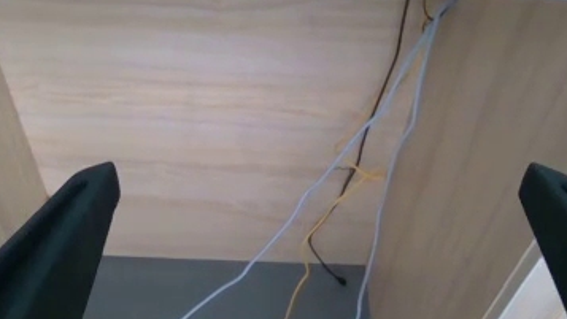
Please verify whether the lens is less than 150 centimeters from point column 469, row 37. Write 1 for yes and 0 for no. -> 1
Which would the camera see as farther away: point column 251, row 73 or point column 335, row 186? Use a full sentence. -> Of point column 251, row 73 and point column 335, row 186, the one sitting further away is point column 335, row 186.
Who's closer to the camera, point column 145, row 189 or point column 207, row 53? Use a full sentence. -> Of point column 145, row 189 and point column 207, row 53, the camera is closer to point column 207, row 53.
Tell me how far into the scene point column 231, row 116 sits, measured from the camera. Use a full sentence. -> The camera is separated from point column 231, row 116 by 102.4 centimeters.
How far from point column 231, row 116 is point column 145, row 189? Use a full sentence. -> The actual distance between point column 145, row 189 and point column 231, row 116 is close to 28.2 centimeters.
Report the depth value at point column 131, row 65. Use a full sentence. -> By my estimate, point column 131, row 65 is 95.7 centimeters from the camera.
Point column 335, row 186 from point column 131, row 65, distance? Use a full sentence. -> A string stretched from point column 335, row 186 to point column 131, row 65 would measure 47.4 centimeters.
